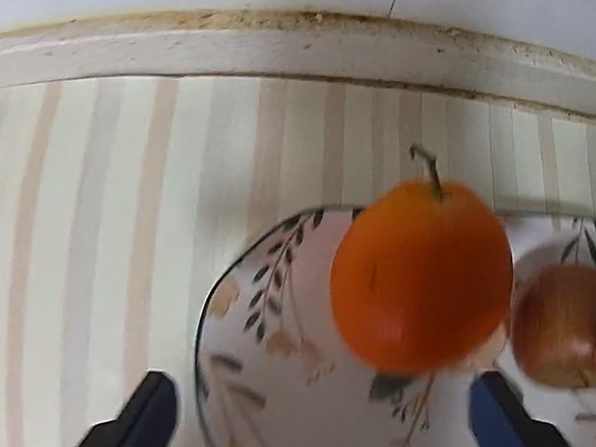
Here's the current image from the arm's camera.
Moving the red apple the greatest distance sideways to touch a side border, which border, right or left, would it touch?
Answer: Left.
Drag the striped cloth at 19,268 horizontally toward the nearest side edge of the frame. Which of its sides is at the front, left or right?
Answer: Left.
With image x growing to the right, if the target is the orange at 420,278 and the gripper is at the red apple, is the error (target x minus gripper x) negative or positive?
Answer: Negative.
